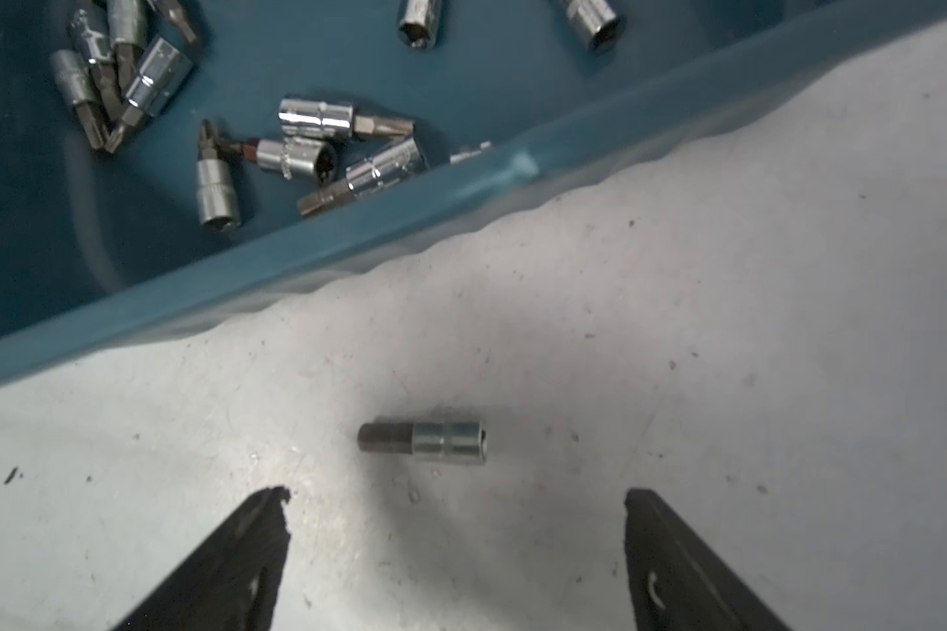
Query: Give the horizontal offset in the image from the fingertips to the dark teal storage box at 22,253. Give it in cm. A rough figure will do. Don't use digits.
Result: Left: twelve centimetres.
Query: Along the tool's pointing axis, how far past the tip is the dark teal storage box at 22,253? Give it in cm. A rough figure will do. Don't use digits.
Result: Five centimetres.
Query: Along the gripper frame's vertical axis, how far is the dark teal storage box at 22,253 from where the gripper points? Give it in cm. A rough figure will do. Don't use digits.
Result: Up: four centimetres.
